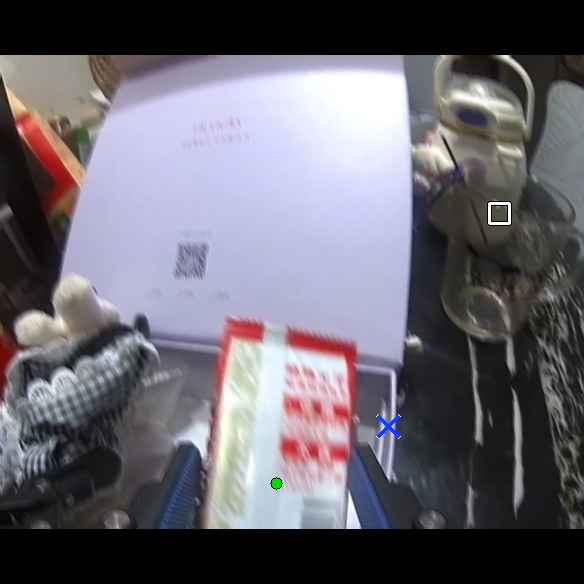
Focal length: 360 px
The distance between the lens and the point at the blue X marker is 14 centimeters.
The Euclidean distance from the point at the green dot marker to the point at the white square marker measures 18 centimeters.
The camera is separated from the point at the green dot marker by 11 centimeters.
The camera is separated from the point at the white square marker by 17 centimeters.
